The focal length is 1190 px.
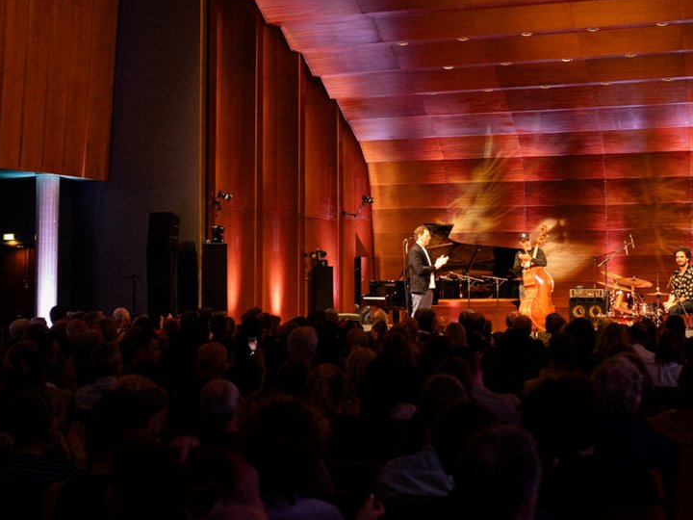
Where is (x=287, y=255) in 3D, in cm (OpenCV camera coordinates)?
(-107, -8, 2168)

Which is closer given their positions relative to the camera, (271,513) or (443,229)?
(271,513)

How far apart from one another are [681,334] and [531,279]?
499 inches

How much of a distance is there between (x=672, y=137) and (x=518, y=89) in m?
3.13

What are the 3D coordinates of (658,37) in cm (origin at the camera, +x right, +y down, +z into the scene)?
(549, -391, 2067)

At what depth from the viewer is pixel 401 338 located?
238 inches

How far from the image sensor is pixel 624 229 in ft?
76.3

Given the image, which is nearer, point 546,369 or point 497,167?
point 546,369

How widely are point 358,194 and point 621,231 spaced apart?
5.32 metres

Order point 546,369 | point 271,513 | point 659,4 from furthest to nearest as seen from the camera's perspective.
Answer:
point 659,4, point 546,369, point 271,513

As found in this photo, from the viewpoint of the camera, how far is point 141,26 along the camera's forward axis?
17.8 meters

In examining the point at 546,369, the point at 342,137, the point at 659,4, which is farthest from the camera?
the point at 342,137

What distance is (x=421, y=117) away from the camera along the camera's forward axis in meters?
23.5

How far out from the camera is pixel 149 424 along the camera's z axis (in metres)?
4.33

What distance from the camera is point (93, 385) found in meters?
6.00

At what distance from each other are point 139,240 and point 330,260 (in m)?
6.25

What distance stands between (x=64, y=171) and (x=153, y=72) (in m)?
2.26

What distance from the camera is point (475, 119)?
23294 millimetres

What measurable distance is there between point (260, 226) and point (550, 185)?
6.43 meters

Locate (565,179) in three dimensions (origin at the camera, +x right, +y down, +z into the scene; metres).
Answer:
(4.34, -1.59, 23.51)

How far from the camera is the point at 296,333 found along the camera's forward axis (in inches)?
266

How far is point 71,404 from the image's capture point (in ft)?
19.7
